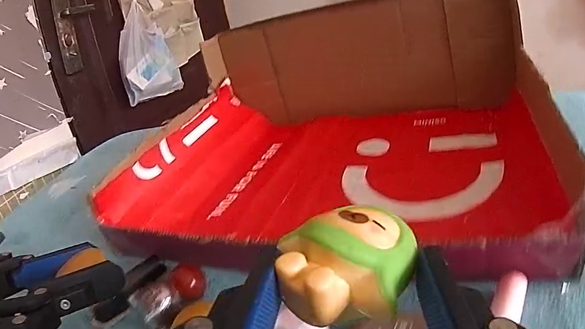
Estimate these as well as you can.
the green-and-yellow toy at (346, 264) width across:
4.1 centimetres
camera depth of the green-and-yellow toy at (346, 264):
10.3 centimetres
